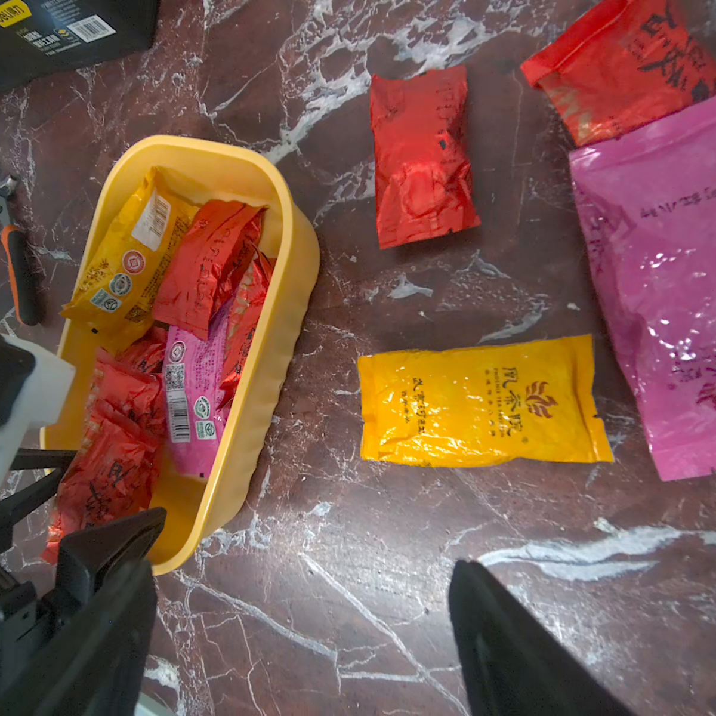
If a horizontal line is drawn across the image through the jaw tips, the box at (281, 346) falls above it.
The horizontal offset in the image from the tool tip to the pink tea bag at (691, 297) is 15 centimetres to the right.
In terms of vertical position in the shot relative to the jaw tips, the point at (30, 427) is further up.
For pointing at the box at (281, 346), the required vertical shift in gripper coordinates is down.
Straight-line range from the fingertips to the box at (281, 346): 16 centimetres.
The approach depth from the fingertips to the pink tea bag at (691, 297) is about 9 centimetres.
